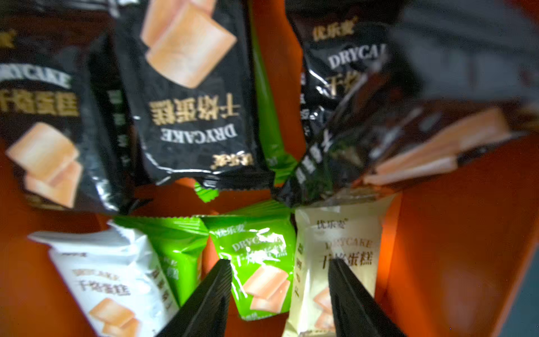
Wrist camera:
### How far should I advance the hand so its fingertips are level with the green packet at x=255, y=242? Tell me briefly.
14 millimetres ahead.

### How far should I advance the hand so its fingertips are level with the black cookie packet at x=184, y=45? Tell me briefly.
13 millimetres ahead.

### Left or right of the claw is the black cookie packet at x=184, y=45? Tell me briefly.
Easy: left.

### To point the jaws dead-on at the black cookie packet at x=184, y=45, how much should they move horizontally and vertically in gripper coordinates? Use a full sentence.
It's 35 millimetres to the left and 93 millimetres up in the gripper's frame.

